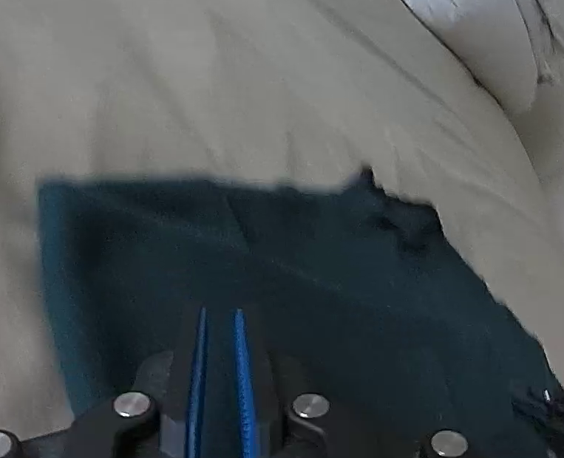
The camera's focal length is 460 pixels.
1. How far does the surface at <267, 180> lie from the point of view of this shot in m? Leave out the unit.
0.244
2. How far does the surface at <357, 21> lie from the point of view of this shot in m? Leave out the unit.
0.581
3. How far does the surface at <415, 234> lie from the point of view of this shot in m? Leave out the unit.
0.327
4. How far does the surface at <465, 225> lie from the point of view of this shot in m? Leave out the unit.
0.483
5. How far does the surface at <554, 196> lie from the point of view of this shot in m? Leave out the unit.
1.702
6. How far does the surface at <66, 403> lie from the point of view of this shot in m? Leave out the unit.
0.118
